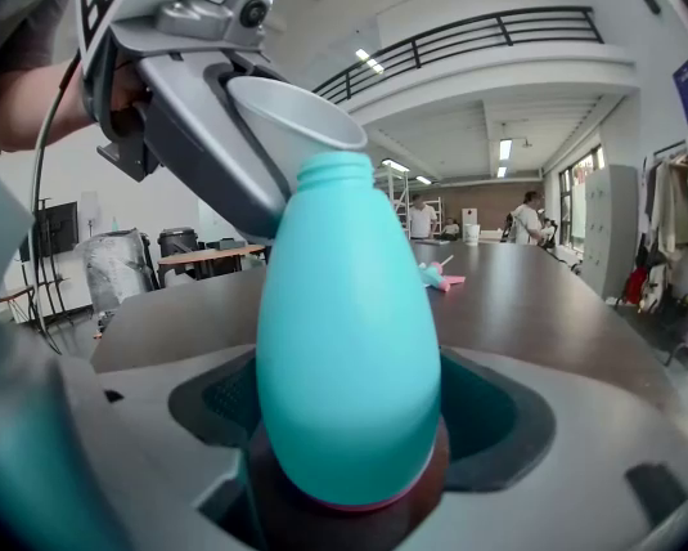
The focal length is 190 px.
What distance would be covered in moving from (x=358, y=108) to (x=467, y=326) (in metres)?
3.089

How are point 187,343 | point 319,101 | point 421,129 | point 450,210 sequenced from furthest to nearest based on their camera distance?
point 450,210
point 421,129
point 187,343
point 319,101

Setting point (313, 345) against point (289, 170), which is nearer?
point (313, 345)

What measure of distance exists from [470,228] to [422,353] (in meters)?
0.863

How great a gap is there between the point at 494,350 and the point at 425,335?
0.163 metres

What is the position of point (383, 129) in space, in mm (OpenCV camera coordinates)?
(630, -2339, 2574)

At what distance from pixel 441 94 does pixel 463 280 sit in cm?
244.2

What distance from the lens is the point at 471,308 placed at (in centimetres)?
24.0

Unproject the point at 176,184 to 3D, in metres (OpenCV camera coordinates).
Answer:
(-2.994, -1.526, 2.612)

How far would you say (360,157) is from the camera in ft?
0.187

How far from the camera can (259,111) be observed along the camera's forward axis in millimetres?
55

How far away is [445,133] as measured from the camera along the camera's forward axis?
250.9cm

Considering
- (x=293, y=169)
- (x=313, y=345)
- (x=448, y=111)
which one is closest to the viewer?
(x=313, y=345)

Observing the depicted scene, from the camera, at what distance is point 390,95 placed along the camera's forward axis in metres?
1.829

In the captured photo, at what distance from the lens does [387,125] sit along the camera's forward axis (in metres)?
2.246

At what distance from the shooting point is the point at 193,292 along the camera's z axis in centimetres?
38.8

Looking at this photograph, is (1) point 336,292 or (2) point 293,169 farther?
(2) point 293,169

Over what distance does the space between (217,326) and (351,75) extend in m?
3.756

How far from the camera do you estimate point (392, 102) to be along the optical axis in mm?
1842

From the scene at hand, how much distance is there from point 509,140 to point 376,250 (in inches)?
151.63

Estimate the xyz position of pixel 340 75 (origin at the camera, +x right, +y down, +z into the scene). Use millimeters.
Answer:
(-99, -3215, 2202)

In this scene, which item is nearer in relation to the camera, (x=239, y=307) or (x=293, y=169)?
(x=293, y=169)

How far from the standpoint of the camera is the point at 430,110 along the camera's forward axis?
174.0cm
